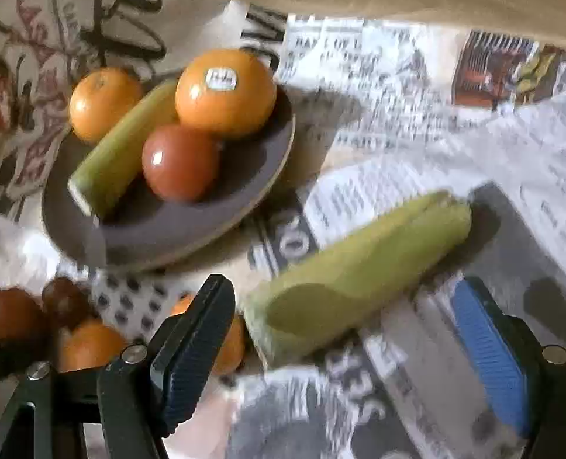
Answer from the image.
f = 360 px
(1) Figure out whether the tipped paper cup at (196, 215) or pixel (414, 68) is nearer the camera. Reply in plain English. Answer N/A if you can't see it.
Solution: N/A
(2) I want to know how far the plate at (259, 179) is from the camera. Answer in m. Reply in plain English. Answer N/A if you can't see it.
Solution: The plate at (259, 179) is at a depth of 0.203 m.
(3) Would you say the green corn cob at (359, 273) sits under 0.1 m away from the camera? Write 1 for yes and 0 for no. Answer N/A if you can't see it.
Solution: 0
